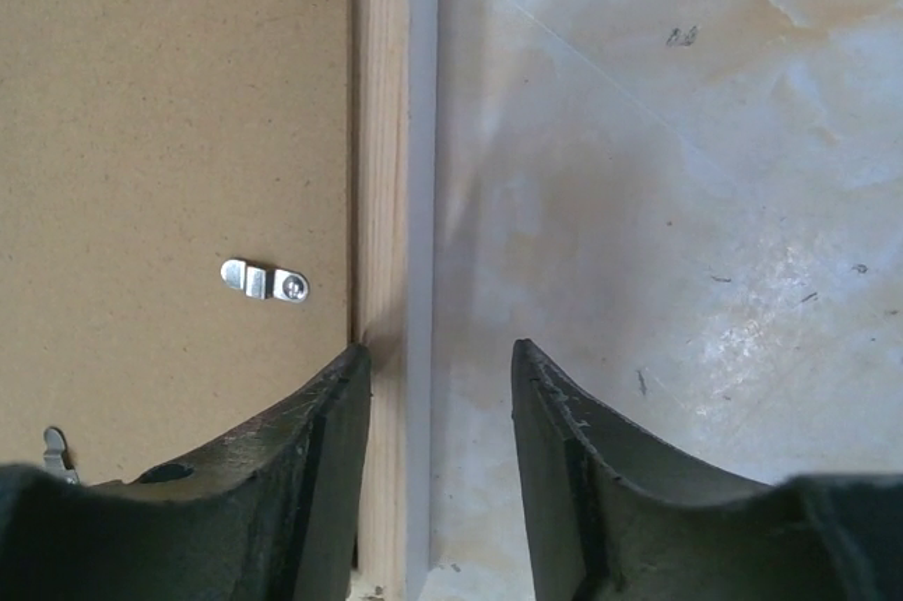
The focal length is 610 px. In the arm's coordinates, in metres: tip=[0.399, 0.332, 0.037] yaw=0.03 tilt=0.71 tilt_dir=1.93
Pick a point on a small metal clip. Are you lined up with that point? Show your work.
Small metal clip: at (280, 285)
Going straight down, the gripper lands at: (456, 333)
Offset right in the image ≈ -0.048 m
Offset up in the image ≈ 0.011 m
Image right, in the arm's axes = (cos(yaw), sin(yaw)) = (cos(0.03), sin(0.03)) = (1.000, 0.030)
Image up, in the arm's axes = (-sin(yaw), cos(yaw)) = (-0.030, 1.000)
Move = offset right × image right + offset up × image up = -0.048 × (1.000, 0.030) + 0.011 × (-0.030, 1.000) = (-0.048, 0.010) m
New position = tip + move = (0.399, 0.332) + (-0.048, 0.010) = (0.351, 0.342) m
Length of the move = √((-0.048)² + 0.010²) = 0.049 m
Lined up (within 0.02 m)? 0.049 ≥ 0.02, so no
